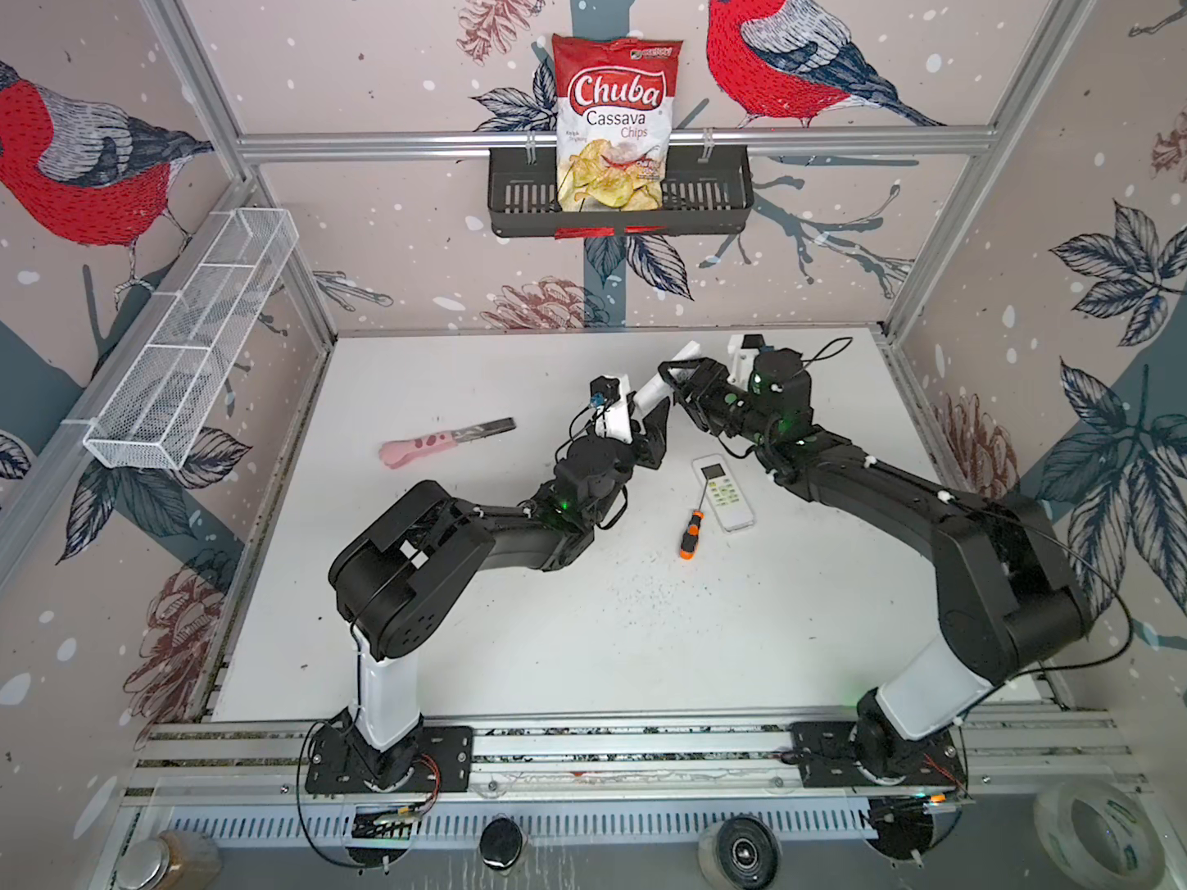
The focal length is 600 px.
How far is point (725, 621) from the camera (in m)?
0.86
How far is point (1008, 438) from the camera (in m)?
0.95
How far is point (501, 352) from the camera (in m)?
1.26
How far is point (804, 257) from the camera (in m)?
1.16
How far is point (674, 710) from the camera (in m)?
0.80
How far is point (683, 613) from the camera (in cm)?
87.2
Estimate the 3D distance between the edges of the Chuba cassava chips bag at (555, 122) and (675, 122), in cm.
17.4
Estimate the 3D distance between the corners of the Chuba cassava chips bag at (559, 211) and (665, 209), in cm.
16.4
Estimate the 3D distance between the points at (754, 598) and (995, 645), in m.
0.45
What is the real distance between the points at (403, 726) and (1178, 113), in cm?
107.9
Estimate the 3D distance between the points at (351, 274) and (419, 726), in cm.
83.7
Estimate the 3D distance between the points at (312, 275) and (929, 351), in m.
1.22
